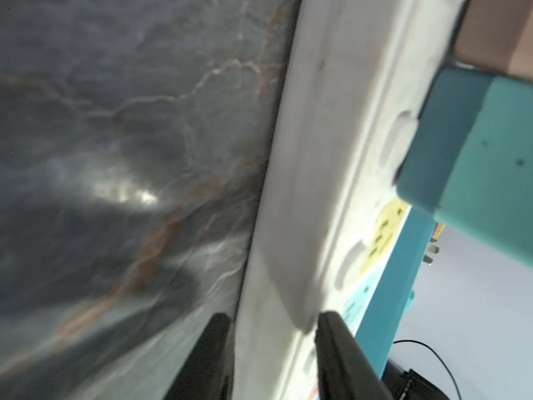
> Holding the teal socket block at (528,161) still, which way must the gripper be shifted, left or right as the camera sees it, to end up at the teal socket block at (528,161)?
Right.
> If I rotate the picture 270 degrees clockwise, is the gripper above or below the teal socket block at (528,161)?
Below.
